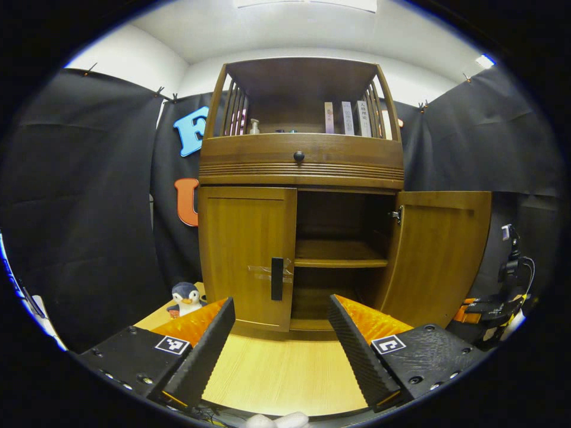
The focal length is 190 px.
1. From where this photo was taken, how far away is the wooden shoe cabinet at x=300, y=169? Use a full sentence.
In this image, the depth of the wooden shoe cabinet at x=300, y=169 is roughly 43.3 cm.
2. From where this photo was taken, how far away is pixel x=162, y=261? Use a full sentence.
In this image, the depth of pixel x=162, y=261 is roughly 94.3 cm.
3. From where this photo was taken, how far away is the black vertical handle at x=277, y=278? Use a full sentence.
In this image, the depth of the black vertical handle at x=277, y=278 is roughly 43.9 cm.
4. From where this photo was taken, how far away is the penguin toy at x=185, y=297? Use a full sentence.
In this image, the depth of the penguin toy at x=185, y=297 is roughly 49.8 cm.
